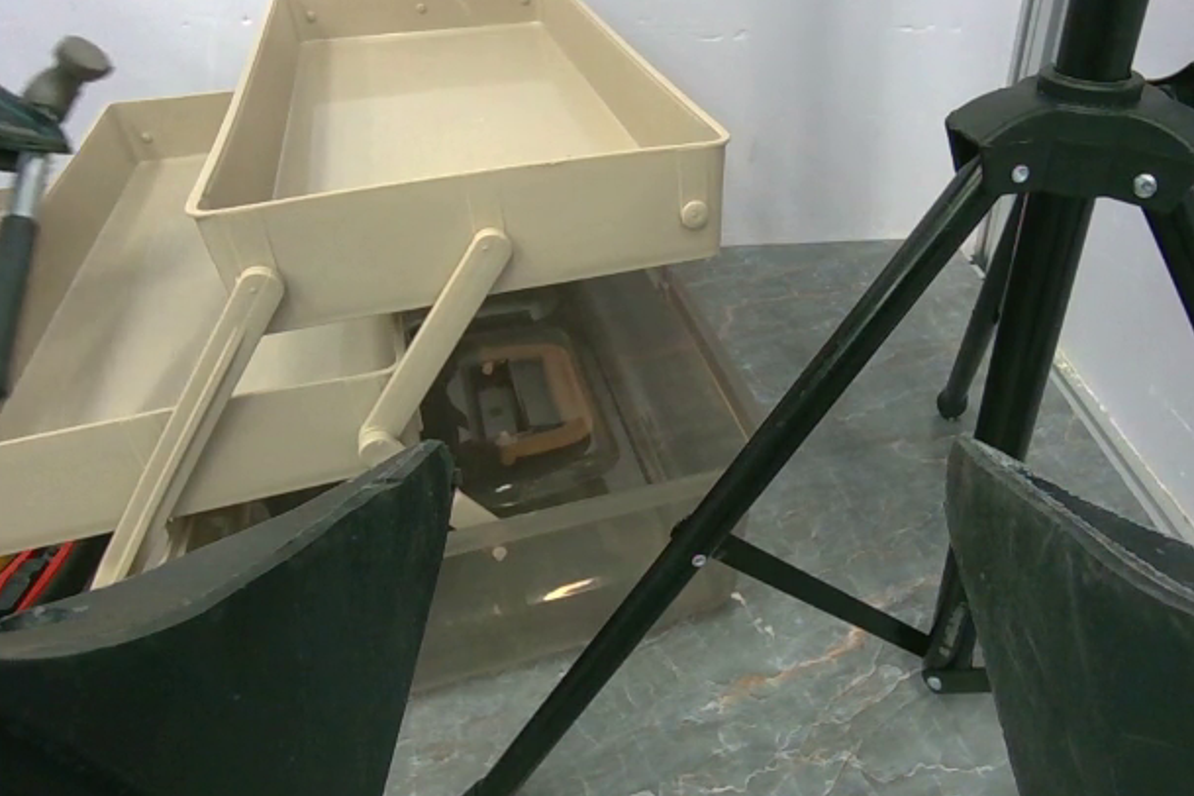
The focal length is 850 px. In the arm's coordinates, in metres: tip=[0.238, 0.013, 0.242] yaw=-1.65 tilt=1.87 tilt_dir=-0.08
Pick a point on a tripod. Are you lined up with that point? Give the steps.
Tripod: pixel (1085, 134)
Where the gripper would land if it went straight down: below the picture
Offset right in the picture ≈ 0.097 m
Offset up in the picture ≈ 0.093 m
Picture right, in the arm's axes = (cos(yaw), sin(yaw)) = (cos(-1.65), sin(-1.65)) = (-0.079, -0.997)
Picture up, in the arm's axes = (-sin(yaw), cos(yaw)) = (0.997, -0.079)
Move = offset right × picture right + offset up × picture up = 0.097 × (-0.079, -0.997) + 0.093 × (0.997, -0.079) = (0.085, -0.104) m
Target = tip + move = (0.238, 0.013) + (0.085, -0.104) = (0.323, -0.091) m
Distance to move = √(0.085² + (-0.104)²) = 0.134 m
Lined up (within 0.02 m)? 0.134 ≥ 0.02, so no
